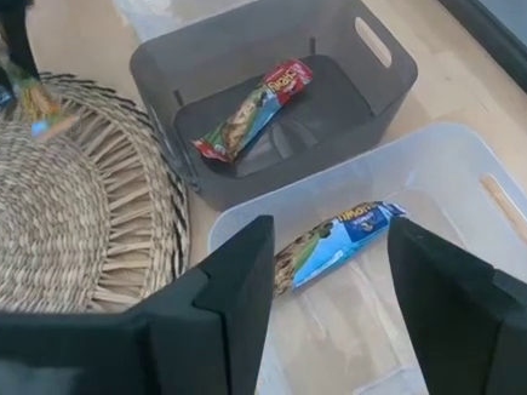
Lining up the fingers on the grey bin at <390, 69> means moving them 72 millimetres to the right and 26 millimetres up.
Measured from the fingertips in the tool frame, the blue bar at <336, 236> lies 22 millimetres to the right, 88 millimetres down and 166 millimetres forward.
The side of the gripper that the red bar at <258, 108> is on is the left.
